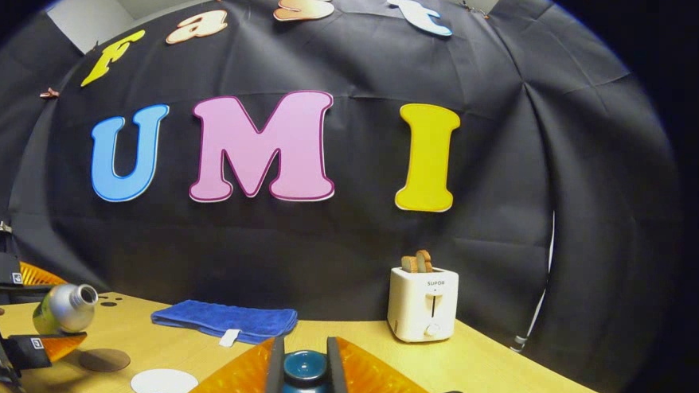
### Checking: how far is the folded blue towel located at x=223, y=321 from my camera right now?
About 47.6 centimeters

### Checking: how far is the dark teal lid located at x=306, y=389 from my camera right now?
About 7.7 centimeters

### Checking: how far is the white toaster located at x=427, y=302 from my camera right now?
About 42.4 centimeters

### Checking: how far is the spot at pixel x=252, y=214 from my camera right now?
About 59.3 centimeters

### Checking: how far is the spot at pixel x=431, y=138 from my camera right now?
About 59.6 centimeters

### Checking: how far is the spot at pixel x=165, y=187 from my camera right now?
About 56.2 centimeters

